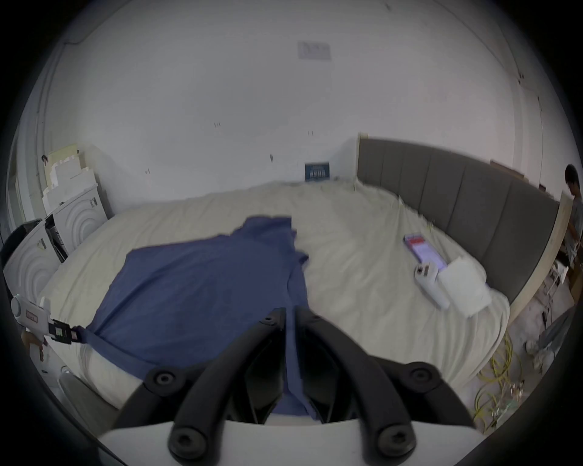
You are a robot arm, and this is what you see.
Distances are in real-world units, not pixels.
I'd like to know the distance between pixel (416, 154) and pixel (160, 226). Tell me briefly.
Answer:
The straight-line distance between pixel (416, 154) and pixel (160, 226) is 1139mm.
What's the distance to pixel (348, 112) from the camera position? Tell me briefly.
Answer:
Pixel (348, 112) lies at roughly 945mm from the camera.
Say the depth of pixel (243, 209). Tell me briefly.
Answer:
The camera's distance to pixel (243, 209) comes out to 746mm.
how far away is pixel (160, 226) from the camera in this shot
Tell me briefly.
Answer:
Pixel (160, 226) sits 660mm from the camera.
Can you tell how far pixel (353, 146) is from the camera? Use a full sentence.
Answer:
Relative to the camera, pixel (353, 146) sits at a depth of 1072mm.
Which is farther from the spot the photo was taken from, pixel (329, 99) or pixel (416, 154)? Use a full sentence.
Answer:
Of pixel (329, 99) and pixel (416, 154), the camera is farther from pixel (329, 99).
